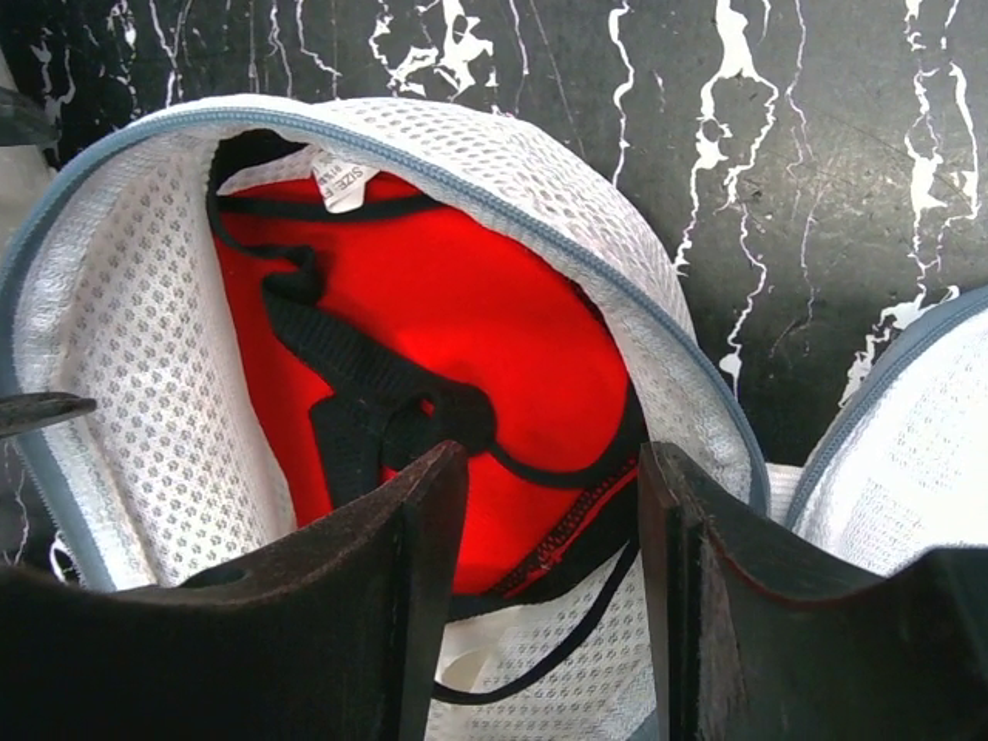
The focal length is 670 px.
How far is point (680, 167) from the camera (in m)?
0.219
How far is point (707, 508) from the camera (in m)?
0.100
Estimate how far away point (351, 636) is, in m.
0.075
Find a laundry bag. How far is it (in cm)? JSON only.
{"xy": [207, 301], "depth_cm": 16.8}
